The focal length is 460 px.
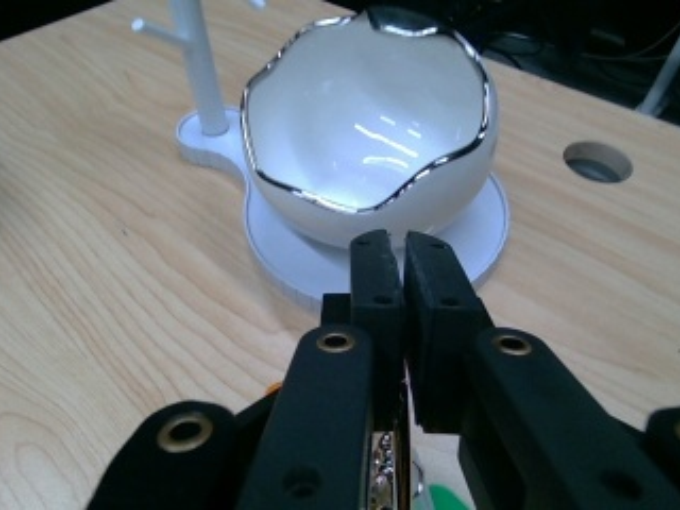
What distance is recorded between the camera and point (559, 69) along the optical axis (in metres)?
1.667

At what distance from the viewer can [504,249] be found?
0.285m

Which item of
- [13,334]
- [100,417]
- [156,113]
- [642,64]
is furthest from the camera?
[642,64]

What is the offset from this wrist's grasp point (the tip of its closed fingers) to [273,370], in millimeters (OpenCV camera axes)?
(-48, 53, 128)

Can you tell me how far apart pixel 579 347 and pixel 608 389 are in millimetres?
25

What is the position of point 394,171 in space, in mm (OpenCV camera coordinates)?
(34, -53, 289)

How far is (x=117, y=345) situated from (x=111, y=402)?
0.108 ft

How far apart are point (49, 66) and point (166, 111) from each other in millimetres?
156

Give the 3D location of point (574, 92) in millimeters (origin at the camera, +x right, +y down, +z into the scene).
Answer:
(207, -143, 397)

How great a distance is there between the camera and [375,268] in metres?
0.093

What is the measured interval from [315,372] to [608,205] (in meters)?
0.310

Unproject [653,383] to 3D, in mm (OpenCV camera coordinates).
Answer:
(158, 65, 226)

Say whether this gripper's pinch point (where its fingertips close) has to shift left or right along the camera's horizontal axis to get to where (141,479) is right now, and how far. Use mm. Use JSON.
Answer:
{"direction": "left", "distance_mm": 35}

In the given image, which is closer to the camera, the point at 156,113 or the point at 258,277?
the point at 258,277

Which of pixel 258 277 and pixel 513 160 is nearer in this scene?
pixel 258 277

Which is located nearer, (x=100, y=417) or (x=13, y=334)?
(x=100, y=417)

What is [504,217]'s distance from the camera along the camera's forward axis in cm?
28.4

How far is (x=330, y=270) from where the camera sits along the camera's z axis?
262 millimetres

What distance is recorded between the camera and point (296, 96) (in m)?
0.284

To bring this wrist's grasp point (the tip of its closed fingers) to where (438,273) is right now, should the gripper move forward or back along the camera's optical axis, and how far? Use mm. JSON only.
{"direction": "back", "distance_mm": 23}

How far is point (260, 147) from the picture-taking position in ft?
0.841

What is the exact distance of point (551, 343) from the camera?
0.243 m

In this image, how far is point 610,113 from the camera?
14.77 inches

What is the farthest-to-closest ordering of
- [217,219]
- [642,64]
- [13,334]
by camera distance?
[642,64] > [217,219] > [13,334]

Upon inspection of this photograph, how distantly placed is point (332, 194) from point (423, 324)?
19.1cm

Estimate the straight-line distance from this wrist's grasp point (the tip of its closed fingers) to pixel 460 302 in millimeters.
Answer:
34

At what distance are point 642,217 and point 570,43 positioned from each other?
1436 mm
